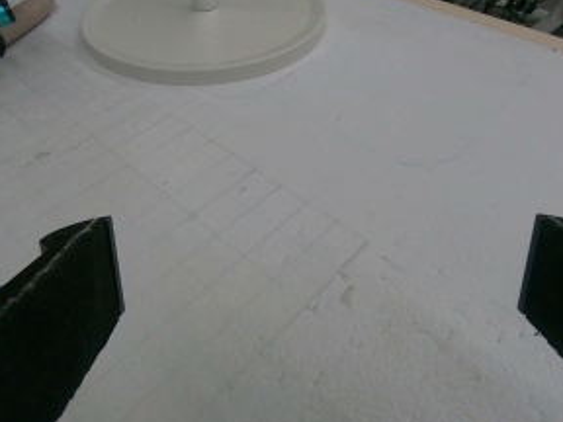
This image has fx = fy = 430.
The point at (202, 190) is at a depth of 23 cm.
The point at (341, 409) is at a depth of 16 cm.
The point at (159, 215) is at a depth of 22 cm.
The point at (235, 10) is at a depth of 36 cm.
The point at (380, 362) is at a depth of 17 cm.
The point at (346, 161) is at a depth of 25 cm.
